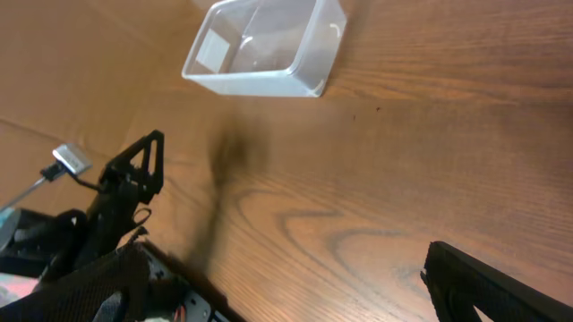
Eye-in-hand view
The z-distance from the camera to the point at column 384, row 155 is 39.5 centimeters.
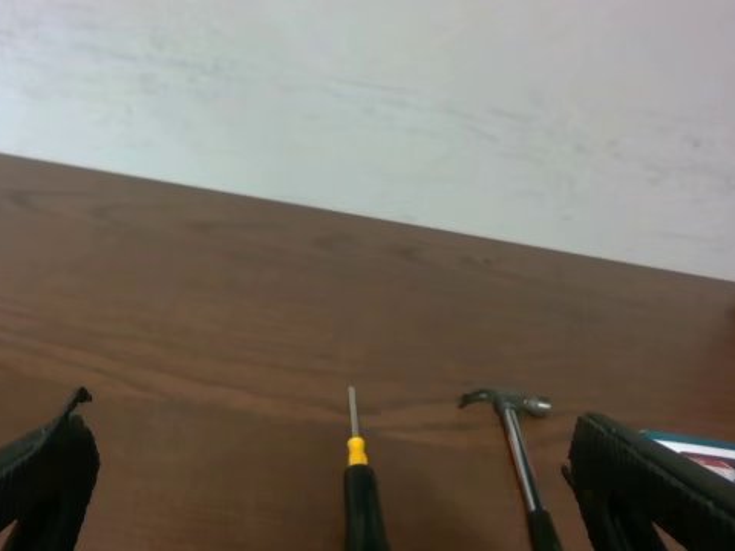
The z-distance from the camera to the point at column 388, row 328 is 42.9 centimeters.
